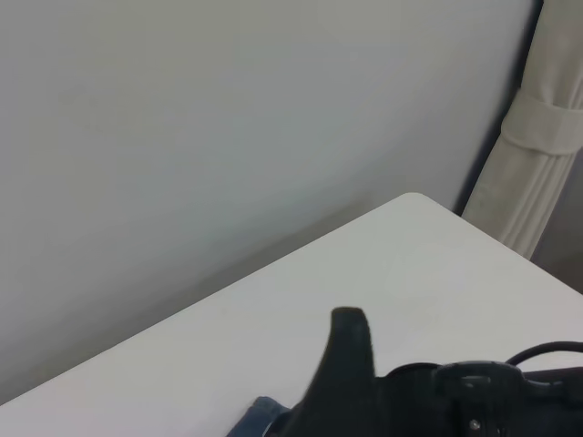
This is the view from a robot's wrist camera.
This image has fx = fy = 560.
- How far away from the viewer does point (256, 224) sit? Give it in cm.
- Looks like 80 centimetres.
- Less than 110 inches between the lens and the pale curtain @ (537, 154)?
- Yes
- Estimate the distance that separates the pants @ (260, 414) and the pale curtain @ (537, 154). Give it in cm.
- About 88 centimetres, straight-line.
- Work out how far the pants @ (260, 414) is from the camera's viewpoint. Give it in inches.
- 22 inches.
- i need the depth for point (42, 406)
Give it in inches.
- That's 22 inches.
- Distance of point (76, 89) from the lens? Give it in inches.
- Close to 19 inches.
